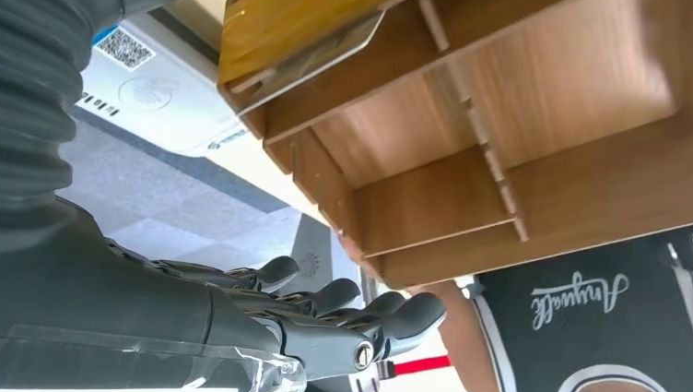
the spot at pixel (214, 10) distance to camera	0.220 meters
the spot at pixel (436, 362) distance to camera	1.499 meters
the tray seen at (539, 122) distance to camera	0.223 meters
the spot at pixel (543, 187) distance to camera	0.231 meters
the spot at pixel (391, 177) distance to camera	0.258 meters
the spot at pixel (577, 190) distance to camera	0.220 meters
